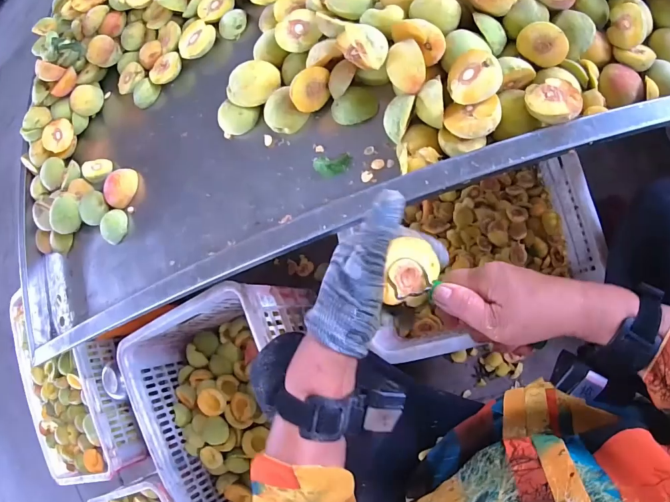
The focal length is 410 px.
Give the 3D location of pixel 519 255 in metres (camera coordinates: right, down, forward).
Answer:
(0.313, 0.002, 0.652)

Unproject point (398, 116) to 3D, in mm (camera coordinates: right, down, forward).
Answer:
(62, -137, 400)

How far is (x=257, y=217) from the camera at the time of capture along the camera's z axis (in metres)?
0.503

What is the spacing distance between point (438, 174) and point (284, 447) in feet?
0.913

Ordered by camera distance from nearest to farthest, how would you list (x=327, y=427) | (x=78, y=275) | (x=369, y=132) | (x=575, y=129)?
1. (x=327, y=427)
2. (x=575, y=129)
3. (x=369, y=132)
4. (x=78, y=275)

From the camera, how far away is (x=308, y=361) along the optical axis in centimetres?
30.1

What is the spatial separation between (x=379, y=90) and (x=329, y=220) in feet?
0.600

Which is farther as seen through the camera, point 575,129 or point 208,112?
point 208,112

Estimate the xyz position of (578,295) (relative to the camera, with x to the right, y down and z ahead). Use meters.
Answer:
(0.167, 0.028, 0.247)

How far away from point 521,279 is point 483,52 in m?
0.225

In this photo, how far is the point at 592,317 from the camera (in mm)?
239

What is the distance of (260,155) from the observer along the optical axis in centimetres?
51.3

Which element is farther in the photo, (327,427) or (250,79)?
(250,79)

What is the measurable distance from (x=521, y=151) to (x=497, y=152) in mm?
23

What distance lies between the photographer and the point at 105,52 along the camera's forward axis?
59.1 cm

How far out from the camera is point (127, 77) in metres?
0.609

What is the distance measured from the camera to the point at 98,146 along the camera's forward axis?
26.33 inches

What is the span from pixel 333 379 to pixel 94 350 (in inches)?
31.47

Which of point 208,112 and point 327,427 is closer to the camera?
point 327,427

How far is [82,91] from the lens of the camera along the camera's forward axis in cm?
61.7

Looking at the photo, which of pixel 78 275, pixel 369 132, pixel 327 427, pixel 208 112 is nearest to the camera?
pixel 327 427

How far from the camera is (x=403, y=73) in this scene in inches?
14.86

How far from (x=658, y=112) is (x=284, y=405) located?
0.451 metres
